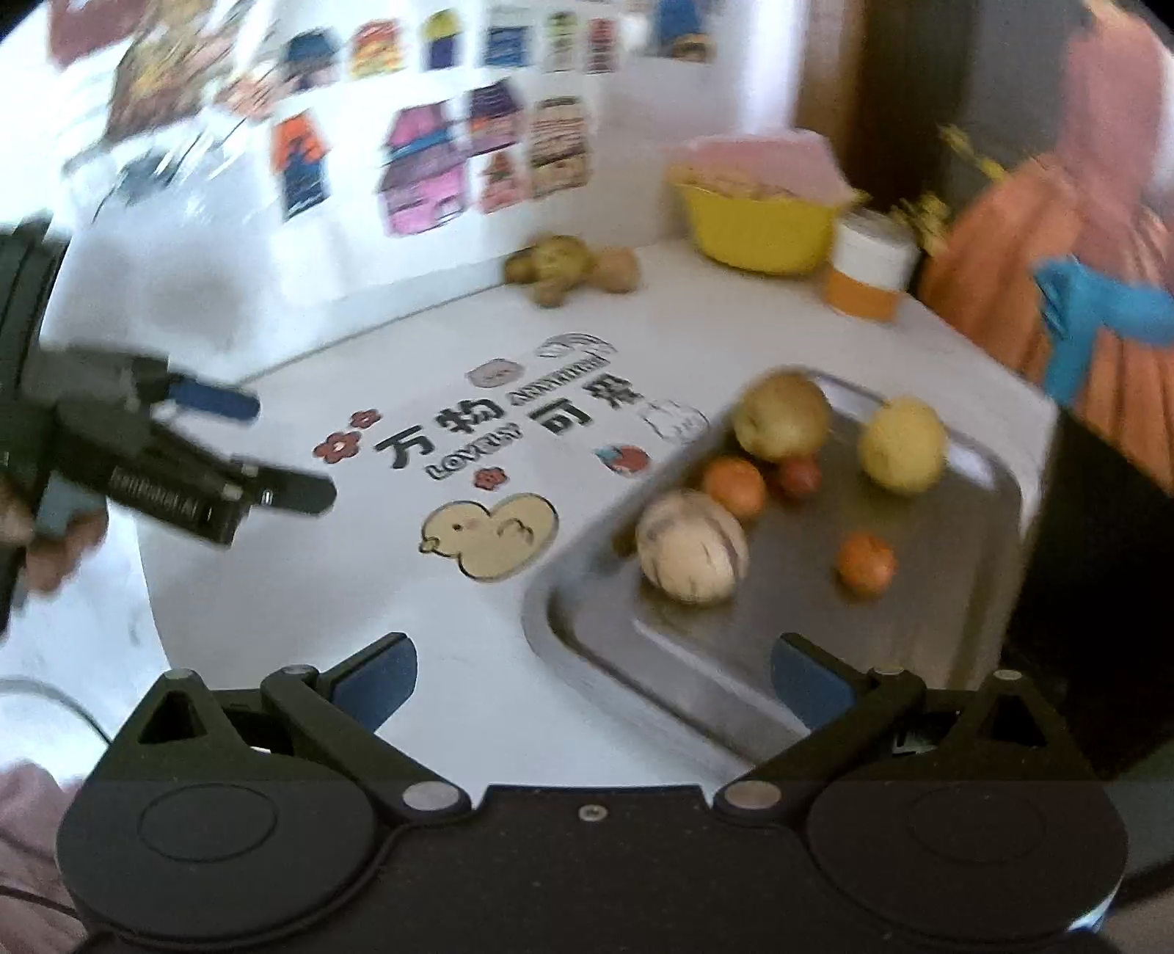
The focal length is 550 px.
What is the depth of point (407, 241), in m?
0.399
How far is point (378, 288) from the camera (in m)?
0.416
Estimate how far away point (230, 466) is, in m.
0.170
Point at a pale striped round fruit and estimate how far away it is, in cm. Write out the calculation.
Location: (690, 547)
Edge pixels: (642, 514), (740, 583)
Size in pixels = √((740 − 642)² + (583 − 514)²) = 120 px
True size ≈ 5.5 cm
Distance = focal length × true size ÷ size in pixels = 550 × 5.5 ÷ 120 = 25.2 cm
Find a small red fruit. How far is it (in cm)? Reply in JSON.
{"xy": [800, 478], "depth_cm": 29.5}
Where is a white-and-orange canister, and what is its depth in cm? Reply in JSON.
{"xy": [870, 268], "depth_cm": 44.6}
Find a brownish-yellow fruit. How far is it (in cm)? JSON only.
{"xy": [782, 415], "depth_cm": 29.7}
